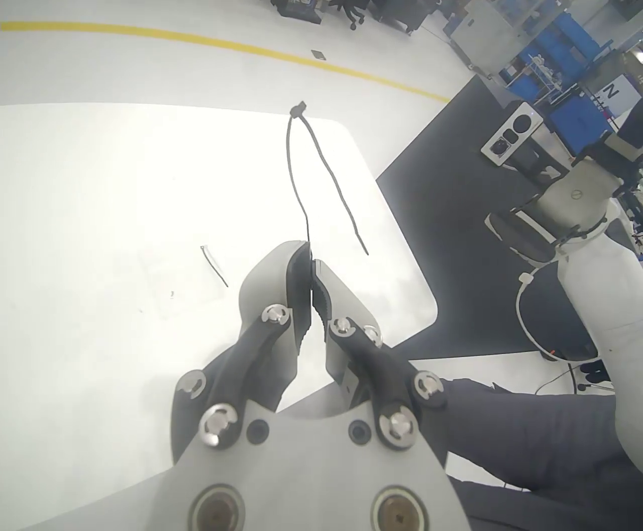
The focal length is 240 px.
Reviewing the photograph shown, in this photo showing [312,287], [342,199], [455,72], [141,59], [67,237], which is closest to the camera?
[312,287]

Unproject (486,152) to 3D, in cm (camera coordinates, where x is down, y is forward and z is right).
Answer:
(-12.6, 25.6, 19.3)

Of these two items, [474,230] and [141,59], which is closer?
[474,230]

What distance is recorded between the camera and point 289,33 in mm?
2032

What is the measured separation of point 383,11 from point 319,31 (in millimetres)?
1595

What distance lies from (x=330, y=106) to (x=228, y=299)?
2.01 metres

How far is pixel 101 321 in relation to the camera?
0.30m

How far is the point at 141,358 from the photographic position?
30.3 cm

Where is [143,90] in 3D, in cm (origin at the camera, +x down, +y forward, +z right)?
(-94.3, 121.8, -90.4)

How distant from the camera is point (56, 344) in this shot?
26.9 centimetres

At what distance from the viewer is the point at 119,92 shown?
115.9 cm

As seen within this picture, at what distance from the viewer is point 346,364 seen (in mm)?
84

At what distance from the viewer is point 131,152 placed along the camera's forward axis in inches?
15.62

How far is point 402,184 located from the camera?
87.1 cm

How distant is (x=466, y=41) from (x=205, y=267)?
611.1 centimetres

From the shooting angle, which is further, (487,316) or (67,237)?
(487,316)

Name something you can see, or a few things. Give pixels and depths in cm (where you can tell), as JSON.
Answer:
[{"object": "zip tie", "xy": [298, 111]}, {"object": "short loose strip", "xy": [213, 264], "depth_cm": 38.7}]

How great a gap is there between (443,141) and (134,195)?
814 mm
